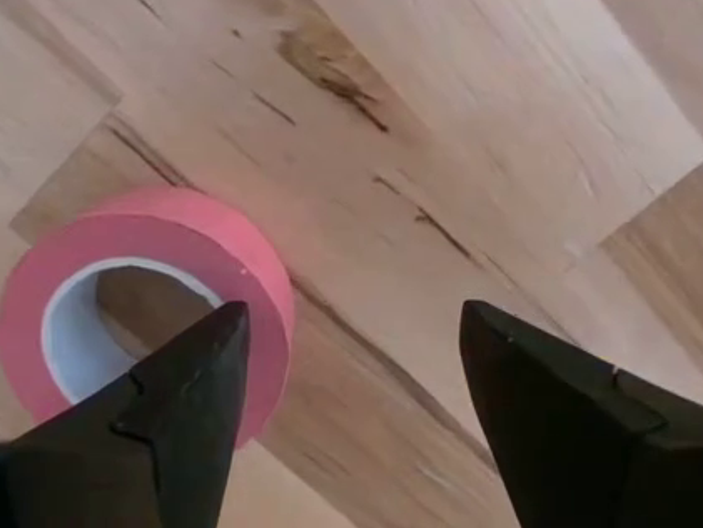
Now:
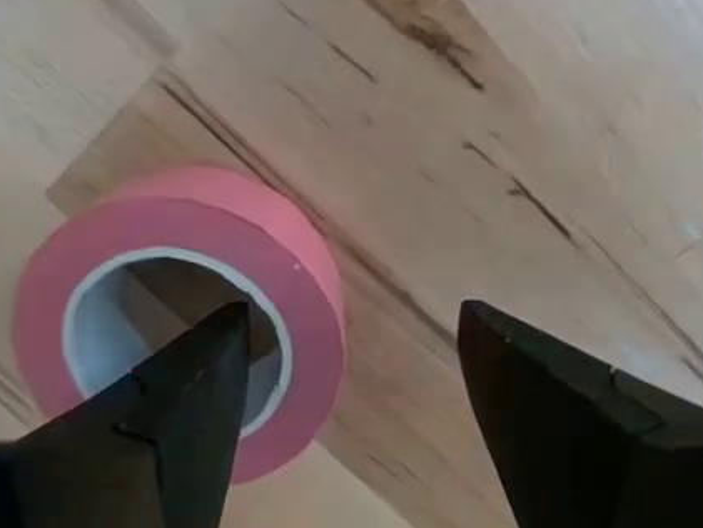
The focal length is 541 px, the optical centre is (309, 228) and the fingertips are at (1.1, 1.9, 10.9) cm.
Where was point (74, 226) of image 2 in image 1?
[46, 243]
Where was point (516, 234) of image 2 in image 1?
[424, 255]
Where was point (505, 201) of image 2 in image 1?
[412, 226]
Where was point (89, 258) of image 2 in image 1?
[62, 269]
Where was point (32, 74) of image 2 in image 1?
out of view
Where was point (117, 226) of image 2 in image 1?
[86, 240]
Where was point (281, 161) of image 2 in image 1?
[218, 193]
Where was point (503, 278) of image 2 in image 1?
[414, 293]
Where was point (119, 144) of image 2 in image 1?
[74, 180]
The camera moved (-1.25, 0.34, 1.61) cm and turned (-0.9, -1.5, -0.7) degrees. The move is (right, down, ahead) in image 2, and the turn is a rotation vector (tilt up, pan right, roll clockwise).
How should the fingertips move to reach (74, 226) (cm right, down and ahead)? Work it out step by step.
Match in image 1: (46, 243)
Lens distortion: too large to triangulate
Depth by eye: about 9.9 cm
Right of the camera = (x - centre x) * depth / focal length = (74 - 309) * 9.9 / 541 = -4.3 cm
Down from the camera = (y - centre y) * depth / focal length = (226 - 228) * 9.9 / 541 = 0.0 cm
From the fingertips = (right, down, depth) - fingertips = (-4.3, 0.0, 9.9) - (1.1, 1.9, 10.9) = (-5.4, -1.9, -1.0) cm
Between the fingers? no
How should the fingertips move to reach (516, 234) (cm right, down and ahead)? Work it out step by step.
Match in image 1: (424, 255)
Lens distortion: small
Without the rotation = (424, 255) rotated by (0.9, 1.5, 0.7) degrees = (439, 248)
Shift in x = 439 - 516 = -77 px
Pixels from centre = 439 - 309 = 130 px
Depth = (focal length * move right - pixels from centre * move ahead) / shift = (541 * (-1.25) - 130 * 1.61) / (-77) = (-676.25 - 209.3) / (-77) = -885.55 / (-77) = 11.5 cm
Right of the camera = (x - centre x) * depth / focal length = (516 - 309) * 11.5 / 541 = 4.4 cm
Down from the camera = (y - centre y) * depth / focal length = (234 - 228) * 11.5 / 541 = 0.1 cm
From the fingertips = (right, down, depth) - fingertips = (4.4, 0.1, 11.5) - (1.1, 1.9, 10.9) = (3.3, -1.8, 0.6) cm
Between the fingers? maybe
